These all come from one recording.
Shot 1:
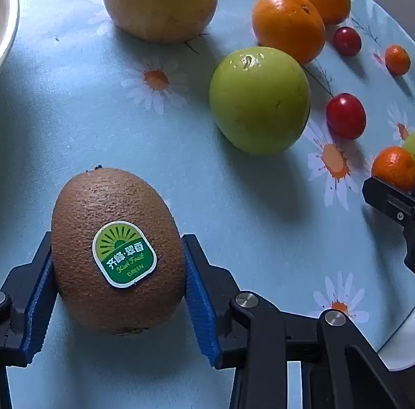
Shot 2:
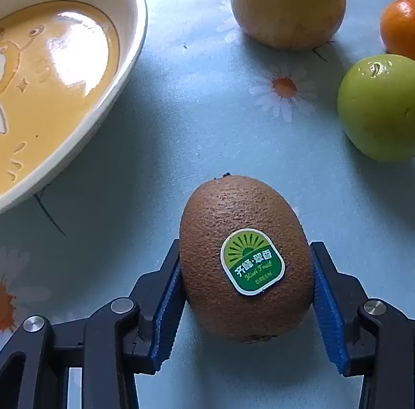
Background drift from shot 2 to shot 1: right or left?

left

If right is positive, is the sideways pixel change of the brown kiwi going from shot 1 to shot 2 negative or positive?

positive

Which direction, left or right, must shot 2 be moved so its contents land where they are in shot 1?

left

